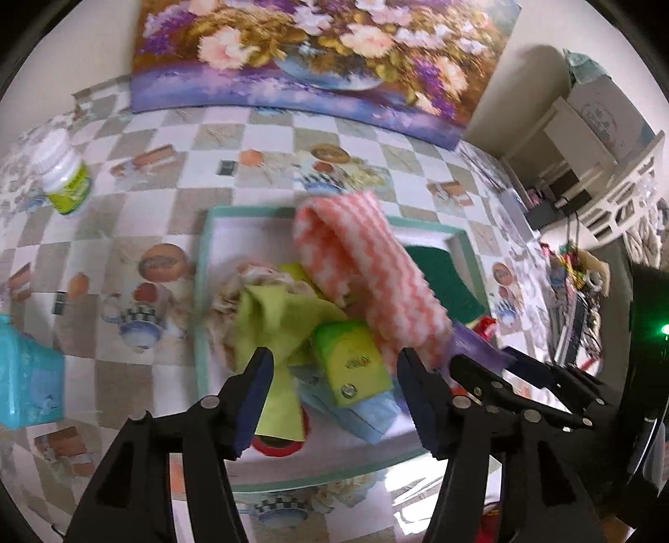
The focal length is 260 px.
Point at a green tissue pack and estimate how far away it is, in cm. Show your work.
Position in the image: (351, 361)
Edge pixels: (335, 322), (366, 399)
Size in pixels = sqrt((366 - 335)^2 + (399 - 322)^2) = 83 px
Real size ≈ 6.3 cm
Depth = focal length * real size / size in pixels = 260 * 6.3 / 83 = 19.7 cm
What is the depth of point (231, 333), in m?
0.178
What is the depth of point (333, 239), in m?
0.201
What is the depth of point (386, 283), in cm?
18.1
